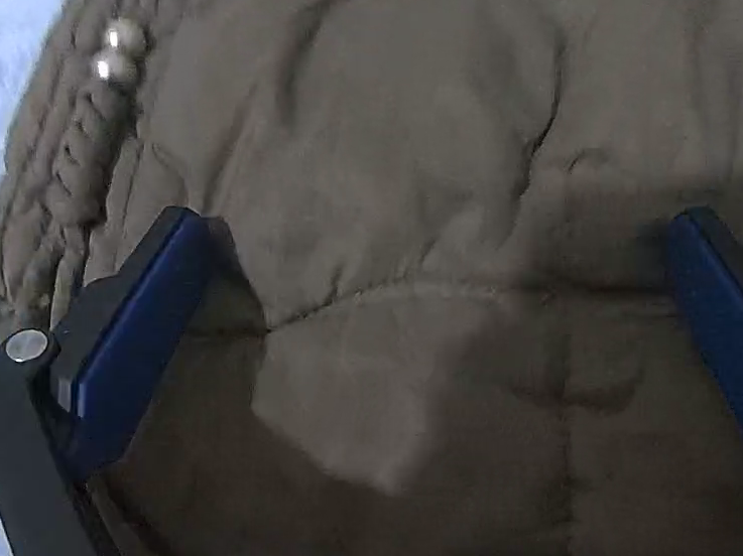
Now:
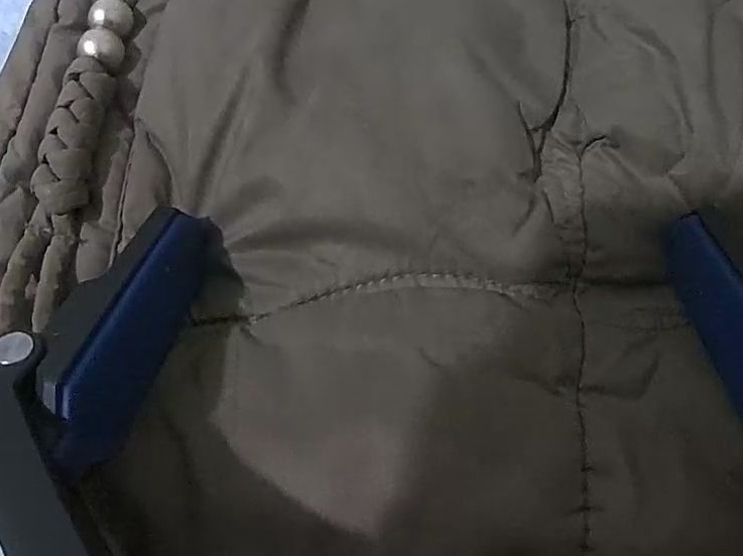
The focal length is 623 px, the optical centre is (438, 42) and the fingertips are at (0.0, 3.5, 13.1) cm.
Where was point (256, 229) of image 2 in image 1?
[262, 234]
